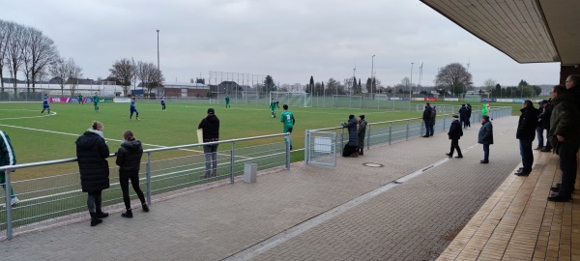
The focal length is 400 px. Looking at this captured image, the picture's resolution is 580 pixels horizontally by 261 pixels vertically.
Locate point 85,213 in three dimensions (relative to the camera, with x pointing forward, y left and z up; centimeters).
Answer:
(686, 350, -141)

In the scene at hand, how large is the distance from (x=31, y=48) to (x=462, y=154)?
255ft

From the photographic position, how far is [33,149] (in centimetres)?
1398

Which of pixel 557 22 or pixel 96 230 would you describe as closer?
pixel 96 230

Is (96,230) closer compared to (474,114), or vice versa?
(96,230)

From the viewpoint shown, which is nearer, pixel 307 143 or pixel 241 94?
pixel 307 143

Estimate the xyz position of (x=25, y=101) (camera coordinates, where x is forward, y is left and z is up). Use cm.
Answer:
(5519, 3642, 406)

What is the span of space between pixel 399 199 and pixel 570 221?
3.47 metres

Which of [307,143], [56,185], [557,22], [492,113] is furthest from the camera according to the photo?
[492,113]

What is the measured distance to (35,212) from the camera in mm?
6398

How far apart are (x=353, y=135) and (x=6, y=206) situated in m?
10.1

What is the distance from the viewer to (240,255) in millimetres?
5367

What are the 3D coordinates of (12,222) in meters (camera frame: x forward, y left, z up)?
(5.73, 3.98, -1.32)

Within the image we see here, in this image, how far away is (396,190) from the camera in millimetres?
9188

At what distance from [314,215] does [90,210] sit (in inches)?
146

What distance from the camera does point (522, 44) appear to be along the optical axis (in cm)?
1464

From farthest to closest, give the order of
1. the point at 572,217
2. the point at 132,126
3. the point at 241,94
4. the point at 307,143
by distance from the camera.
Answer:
the point at 241,94 > the point at 132,126 > the point at 307,143 > the point at 572,217

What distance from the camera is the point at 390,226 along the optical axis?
262 inches

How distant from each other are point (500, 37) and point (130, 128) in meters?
18.0

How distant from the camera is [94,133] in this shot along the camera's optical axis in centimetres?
633

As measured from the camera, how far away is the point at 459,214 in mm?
7430

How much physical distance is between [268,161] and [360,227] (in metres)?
4.78

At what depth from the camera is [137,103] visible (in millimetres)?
58344
